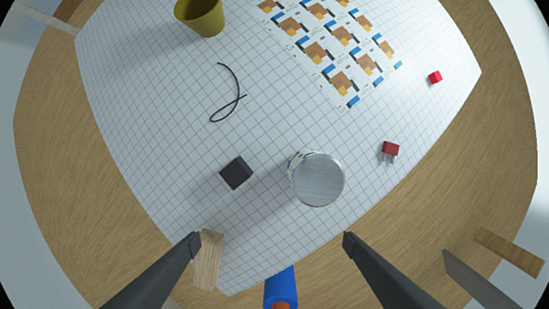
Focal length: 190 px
Q1. Which object lies further away from the lens, the can at x=316, y=178 or the block at x=236, y=172?
A1. block

Q2. What's the camera depth reading for the charger at x=389, y=150 in metres? Leave out the unit.
A2. 0.328

Q3. am i right that pixel x=336, y=130 is further from camera than pixel x=103, y=258
Reply YES or NO.
A3. NO

Q4. Not the pixel distance, the real one: how far is the can at x=316, y=178 from the cup at x=197, y=9 in metres? Leave out the unit.
A4. 0.393

